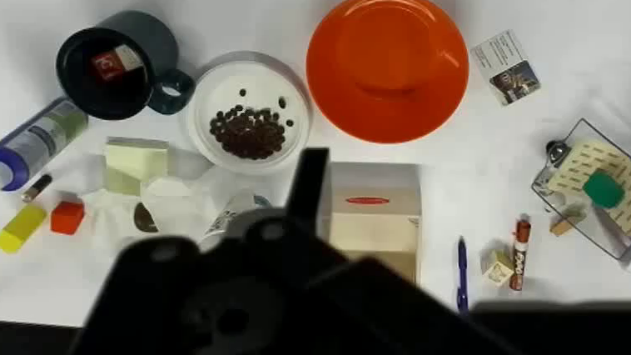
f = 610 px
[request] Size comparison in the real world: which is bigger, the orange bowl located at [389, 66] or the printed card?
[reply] The orange bowl.
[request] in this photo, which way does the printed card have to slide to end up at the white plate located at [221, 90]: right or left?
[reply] Left.
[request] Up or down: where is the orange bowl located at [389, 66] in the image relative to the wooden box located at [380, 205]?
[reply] Up.
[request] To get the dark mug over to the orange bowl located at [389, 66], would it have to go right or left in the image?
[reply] Right.
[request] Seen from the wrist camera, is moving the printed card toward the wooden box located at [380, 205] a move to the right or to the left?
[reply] Left.
